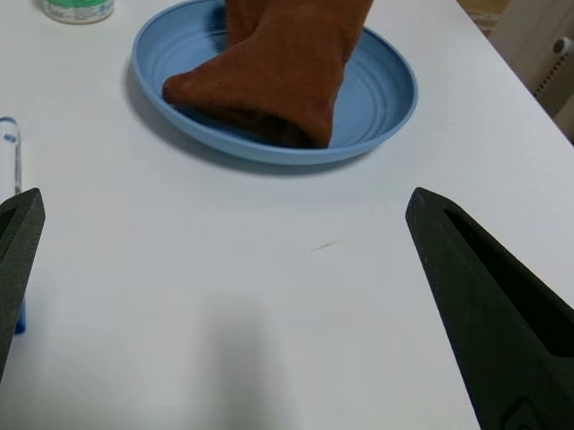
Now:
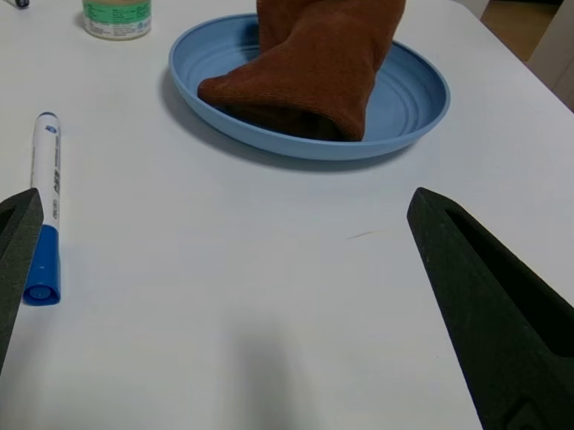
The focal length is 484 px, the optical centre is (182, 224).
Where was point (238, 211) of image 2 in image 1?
[205, 223]
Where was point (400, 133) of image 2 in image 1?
[368, 132]
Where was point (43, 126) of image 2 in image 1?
[1, 135]
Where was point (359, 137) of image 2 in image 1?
[326, 140]
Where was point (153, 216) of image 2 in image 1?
[118, 232]
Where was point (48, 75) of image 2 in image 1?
[6, 68]
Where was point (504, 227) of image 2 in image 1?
hidden
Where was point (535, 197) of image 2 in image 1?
[496, 197]
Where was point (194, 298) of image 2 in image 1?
[160, 322]
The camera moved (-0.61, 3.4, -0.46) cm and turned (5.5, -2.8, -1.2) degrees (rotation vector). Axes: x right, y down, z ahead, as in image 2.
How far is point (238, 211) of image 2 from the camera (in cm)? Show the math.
In image 1: (205, 223)
Lens distortion: small
Without the rotation = (205, 223) rotated by (-5.5, 2.8, 1.2) degrees = (228, 270)
Shift in y = 270 - 211 = 59 px
Pixels from centre = 270 - 224 = 46 px
Depth = (focal length · move down - pixels from centre · move ahead) / shift = (484 · 3.4 - 46 · (-0.46)) / 59 = (1645.6 - (-21.16)) / 59 = 1666.76 / 59 = 28.3 cm
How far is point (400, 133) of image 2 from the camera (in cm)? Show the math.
In image 1: (368, 132)
Lens distortion: small
Without the rotation = (368, 132) rotated by (-5.5, 2.8, 1.2) degrees = (394, 182)
Shift in y = 182 - 133 = 49 px
Pixels from centre = 182 - 224 = -42 px
Depth = (focal length · move down - pixels from centre · move ahead) / shift = (484 · 3.4 - (-42) · (-0.46)) / 49 = (1645.6 - 19.32) / 49 = 1626.28 / 49 = 33.2 cm
